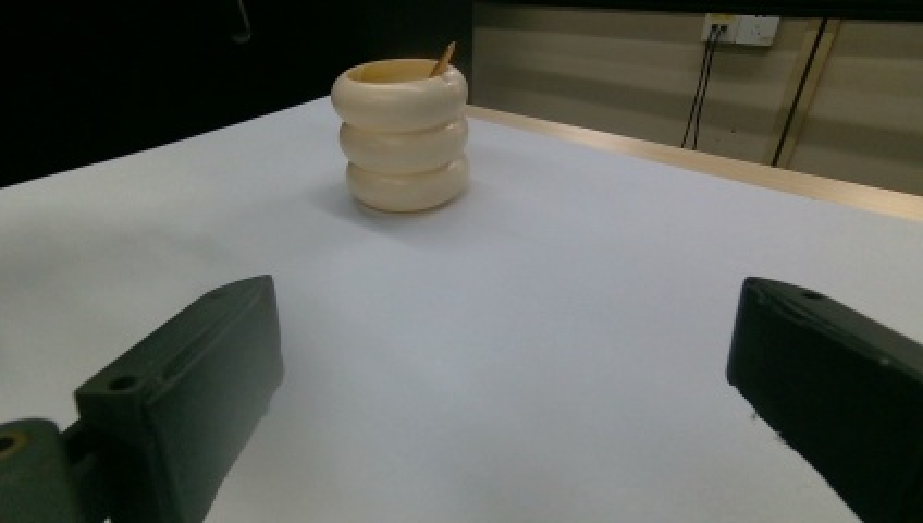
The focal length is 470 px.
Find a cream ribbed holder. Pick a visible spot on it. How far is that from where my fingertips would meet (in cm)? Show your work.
Where the fingertips would meet: at (498, 288), depth: about 11.2 cm
Cream ribbed holder: at (399, 105), depth: about 31.9 cm
Ahead = object depth - fingertip depth = 31.9 - 11.2 = 20.7 cm
Right of the fingertips: about -5.0 cm
Down from the fingertips: about -11.1 cm
Total distance = sqrt(ahead^2 + right^2 + down^2) = sqrt(20.7^2 + (-5.0)^2 + (-11.1)^2) = 24.0 cm
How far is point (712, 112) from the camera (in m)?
1.354
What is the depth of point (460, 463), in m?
0.194
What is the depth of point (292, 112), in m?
0.607
